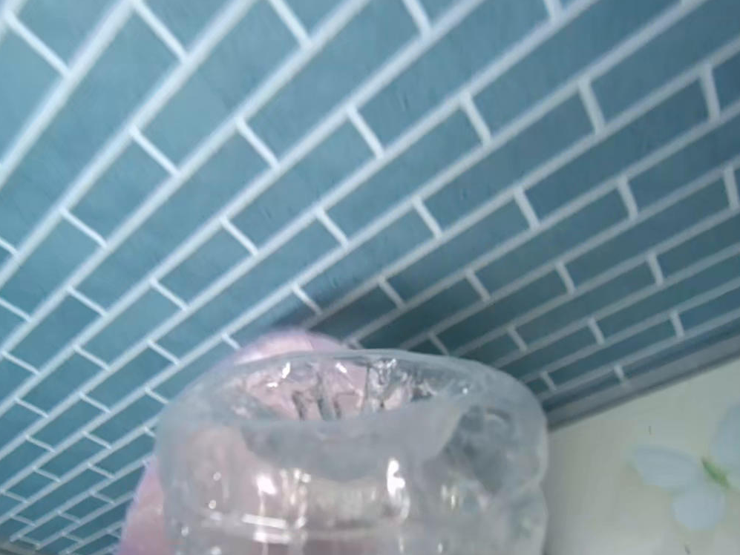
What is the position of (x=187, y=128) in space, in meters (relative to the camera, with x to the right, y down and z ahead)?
(-0.125, -0.092, 0.355)

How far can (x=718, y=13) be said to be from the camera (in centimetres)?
33.8

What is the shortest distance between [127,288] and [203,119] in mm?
169

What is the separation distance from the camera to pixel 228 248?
0.416m

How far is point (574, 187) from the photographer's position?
1.316 ft

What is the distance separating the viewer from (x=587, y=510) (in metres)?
0.466

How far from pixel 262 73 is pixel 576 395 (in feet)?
1.460

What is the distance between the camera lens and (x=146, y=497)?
38.6cm

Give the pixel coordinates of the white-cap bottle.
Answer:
(356, 515)

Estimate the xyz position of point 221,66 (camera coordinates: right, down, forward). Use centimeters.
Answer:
(-9.4, -12.1, 33.5)

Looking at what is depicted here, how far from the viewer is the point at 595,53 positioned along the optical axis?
346mm

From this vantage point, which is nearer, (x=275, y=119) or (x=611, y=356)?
(x=275, y=119)

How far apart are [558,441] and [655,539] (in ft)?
0.408

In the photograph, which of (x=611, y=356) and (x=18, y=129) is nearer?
(x=18, y=129)

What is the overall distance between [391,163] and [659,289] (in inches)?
10.77

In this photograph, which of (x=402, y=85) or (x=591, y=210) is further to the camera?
(x=591, y=210)

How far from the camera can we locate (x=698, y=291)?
1.560 ft

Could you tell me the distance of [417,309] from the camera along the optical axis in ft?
1.536
